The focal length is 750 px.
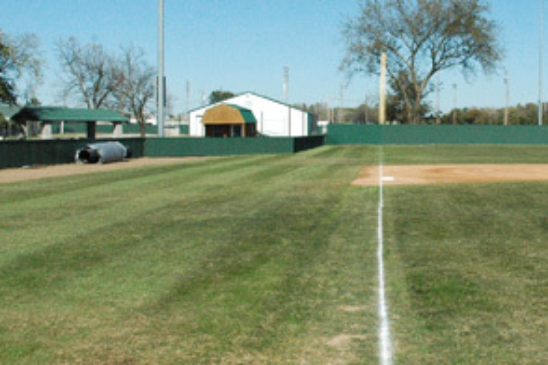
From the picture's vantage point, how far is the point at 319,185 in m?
21.4

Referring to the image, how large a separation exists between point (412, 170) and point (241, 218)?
15775mm

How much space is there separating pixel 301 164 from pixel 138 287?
2401 cm

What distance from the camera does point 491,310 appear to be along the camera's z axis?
697 cm

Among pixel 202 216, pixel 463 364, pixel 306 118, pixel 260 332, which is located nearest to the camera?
pixel 463 364

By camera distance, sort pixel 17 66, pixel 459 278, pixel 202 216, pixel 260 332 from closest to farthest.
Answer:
1. pixel 260 332
2. pixel 459 278
3. pixel 202 216
4. pixel 17 66

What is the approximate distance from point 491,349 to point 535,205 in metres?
10.3

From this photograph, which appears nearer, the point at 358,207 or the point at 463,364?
the point at 463,364

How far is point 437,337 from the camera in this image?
6141mm

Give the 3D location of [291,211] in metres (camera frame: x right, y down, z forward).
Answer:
(0.37, 0.58, 15.03)

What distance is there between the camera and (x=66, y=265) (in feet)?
31.8

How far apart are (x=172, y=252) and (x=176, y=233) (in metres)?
1.75

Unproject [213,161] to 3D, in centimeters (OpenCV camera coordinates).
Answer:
(-288, -105, 3728)

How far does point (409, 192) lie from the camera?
19.0 meters

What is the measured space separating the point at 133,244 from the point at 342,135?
56.6 meters

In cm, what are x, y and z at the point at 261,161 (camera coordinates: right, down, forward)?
(-51, -100, 3534)

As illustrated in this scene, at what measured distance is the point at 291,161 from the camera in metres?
35.4

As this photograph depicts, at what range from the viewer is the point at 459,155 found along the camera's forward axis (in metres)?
42.9

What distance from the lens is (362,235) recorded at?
466 inches

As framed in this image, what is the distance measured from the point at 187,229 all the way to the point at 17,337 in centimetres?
616

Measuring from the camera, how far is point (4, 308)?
7621mm

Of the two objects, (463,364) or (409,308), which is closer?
(463,364)

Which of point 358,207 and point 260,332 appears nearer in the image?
point 260,332
